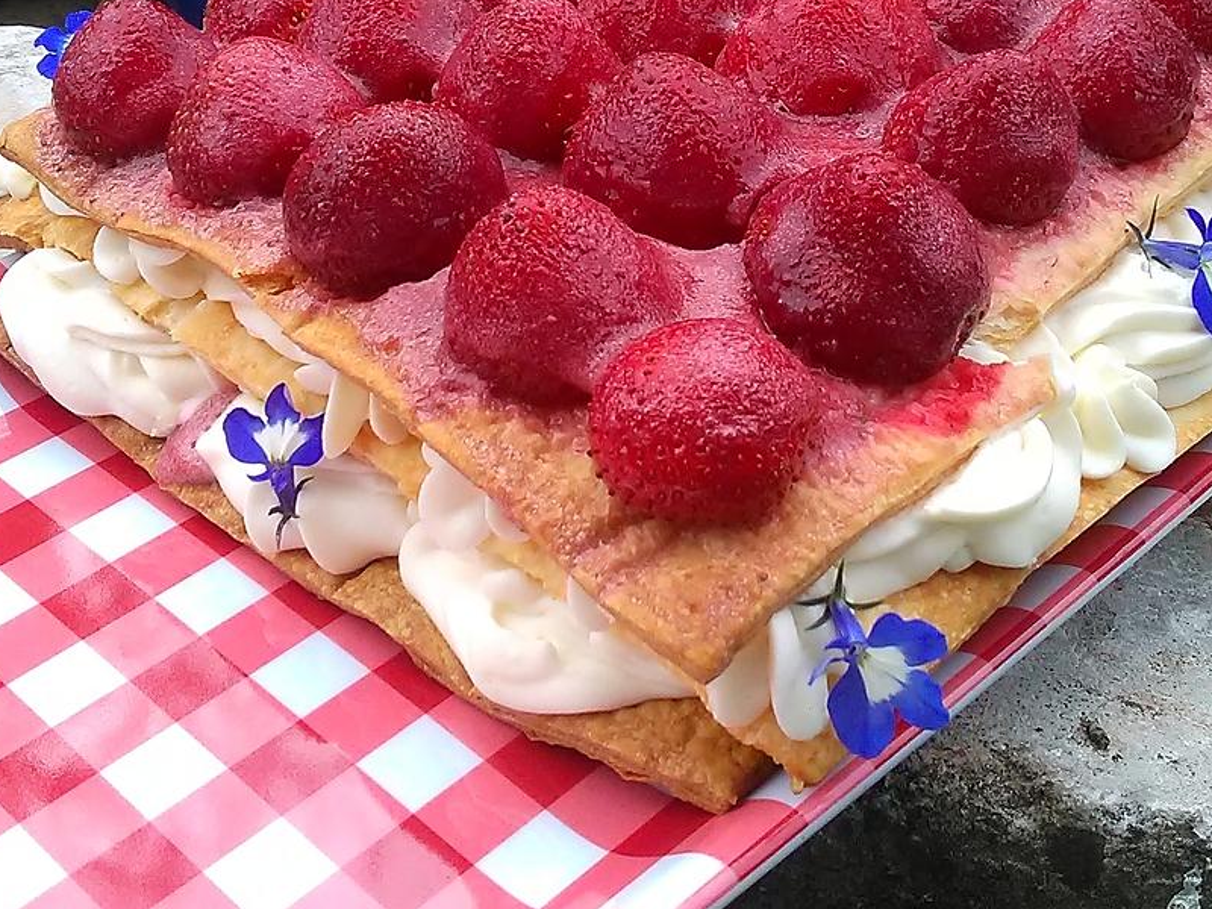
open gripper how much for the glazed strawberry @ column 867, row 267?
3.5 centimeters
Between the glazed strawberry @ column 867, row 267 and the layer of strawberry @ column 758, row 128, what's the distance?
5.4 centimeters
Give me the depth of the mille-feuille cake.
46.4 centimeters
